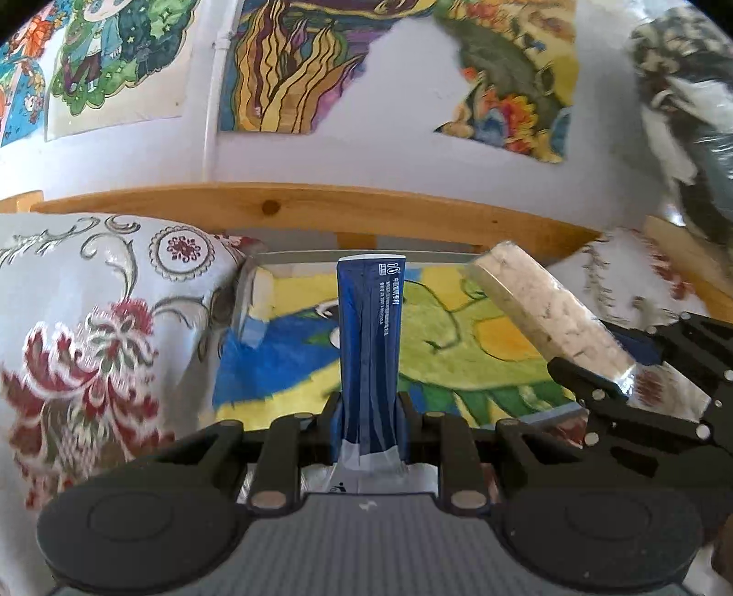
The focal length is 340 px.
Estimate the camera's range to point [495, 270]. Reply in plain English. Point [495, 270] sits about 21.5 centimetres away.
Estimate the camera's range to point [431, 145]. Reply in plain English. Point [431, 145] sits about 42.6 centimetres away.
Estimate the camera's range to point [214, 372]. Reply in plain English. Point [214, 372] sits about 26.6 centimetres away.
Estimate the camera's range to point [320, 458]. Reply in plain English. Point [320, 458] sits about 9.1 centimetres away.
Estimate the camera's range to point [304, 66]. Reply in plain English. Point [304, 66] sits about 34.5 centimetres away.
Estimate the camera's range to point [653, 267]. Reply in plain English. Point [653, 267] sits about 31.3 centimetres away.
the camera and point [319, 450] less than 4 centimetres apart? No
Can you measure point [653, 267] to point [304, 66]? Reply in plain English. Best guess: 51.5 centimetres.
